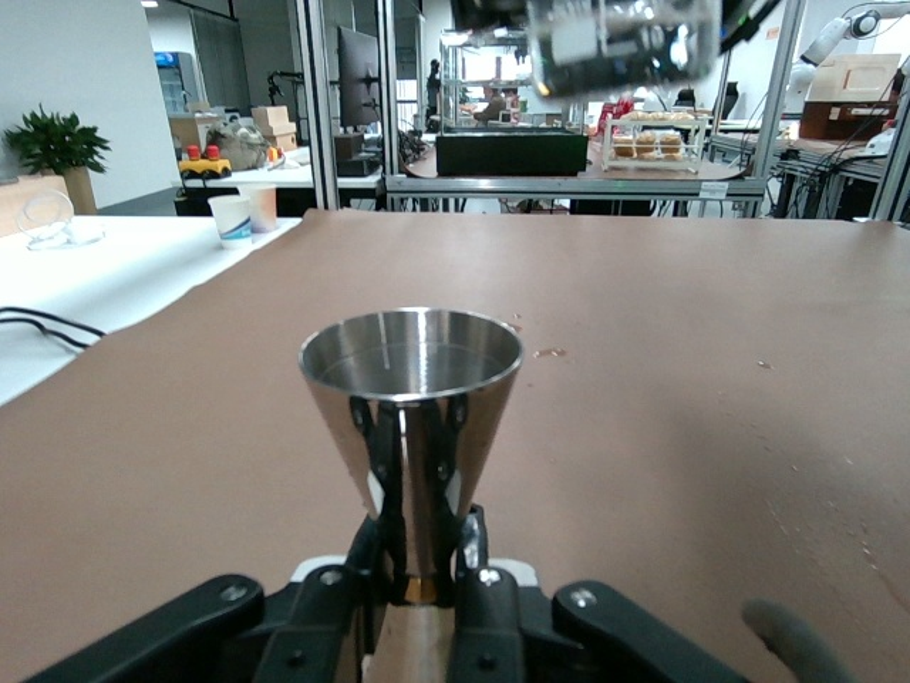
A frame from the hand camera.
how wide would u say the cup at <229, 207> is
Around 0.057 meters across.

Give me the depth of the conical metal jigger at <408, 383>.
It's about 0.133 meters away.

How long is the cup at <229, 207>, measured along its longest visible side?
Somewhere around 0.091 meters.

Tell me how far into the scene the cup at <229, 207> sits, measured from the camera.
Estimated at 0.961 meters.

